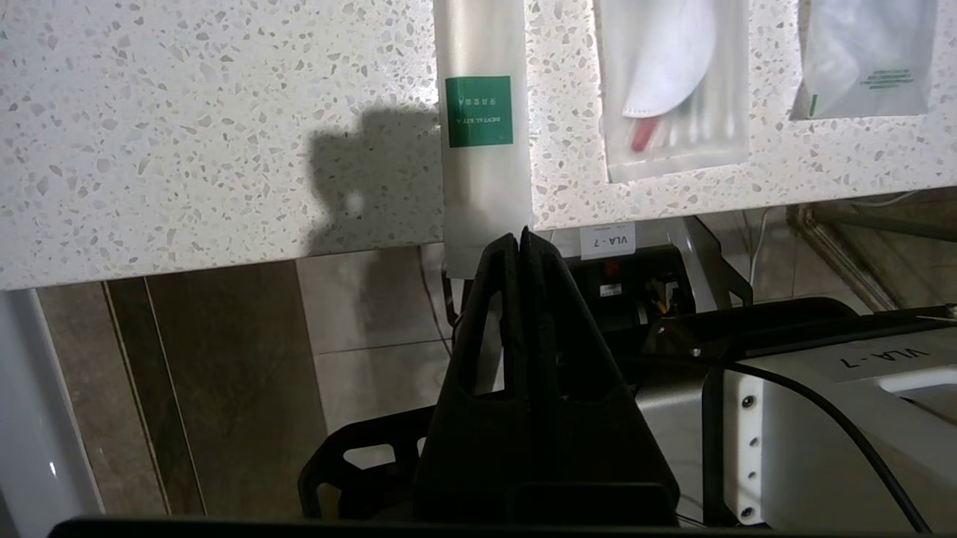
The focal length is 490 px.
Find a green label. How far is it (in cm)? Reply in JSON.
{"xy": [476, 94], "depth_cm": 20.3}
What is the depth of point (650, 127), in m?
0.219
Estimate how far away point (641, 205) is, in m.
0.232
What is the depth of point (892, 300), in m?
1.294
